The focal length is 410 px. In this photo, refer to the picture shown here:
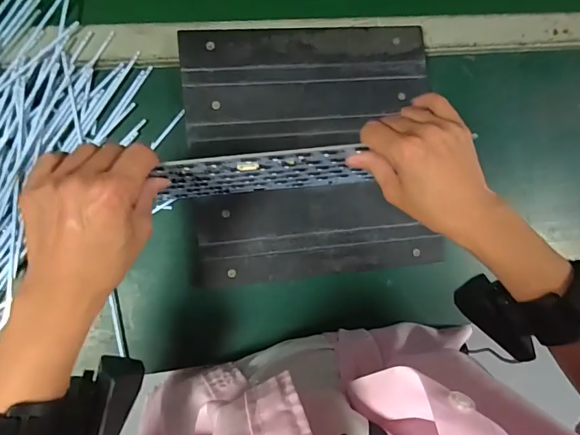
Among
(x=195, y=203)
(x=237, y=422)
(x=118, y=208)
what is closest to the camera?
(x=237, y=422)

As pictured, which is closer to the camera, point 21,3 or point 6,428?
point 6,428

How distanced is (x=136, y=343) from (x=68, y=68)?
0.884ft

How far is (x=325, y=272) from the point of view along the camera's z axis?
0.394 m

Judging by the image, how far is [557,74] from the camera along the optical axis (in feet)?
1.479

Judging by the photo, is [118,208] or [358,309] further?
[358,309]

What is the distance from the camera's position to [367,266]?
425 mm

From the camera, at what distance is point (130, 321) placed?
40.6cm

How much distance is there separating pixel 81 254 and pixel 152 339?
0.628ft

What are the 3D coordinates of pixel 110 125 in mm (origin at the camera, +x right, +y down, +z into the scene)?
(-172, -89, 408)

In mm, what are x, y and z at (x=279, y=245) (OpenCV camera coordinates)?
(-9, 27, 403)

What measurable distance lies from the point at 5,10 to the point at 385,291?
45.8 cm

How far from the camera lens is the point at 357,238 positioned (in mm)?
408

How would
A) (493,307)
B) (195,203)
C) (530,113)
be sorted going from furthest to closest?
(530,113) → (195,203) → (493,307)

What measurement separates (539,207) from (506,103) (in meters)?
0.129

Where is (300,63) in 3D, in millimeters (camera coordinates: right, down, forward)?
(12, -154, 406)

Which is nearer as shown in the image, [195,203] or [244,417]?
[244,417]

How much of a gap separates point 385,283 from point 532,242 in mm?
182

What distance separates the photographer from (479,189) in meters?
0.268

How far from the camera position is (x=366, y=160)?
29.5cm

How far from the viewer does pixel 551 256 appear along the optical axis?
26.1 cm

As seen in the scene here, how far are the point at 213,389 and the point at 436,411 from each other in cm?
21.6

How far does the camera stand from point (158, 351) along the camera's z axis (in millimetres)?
409
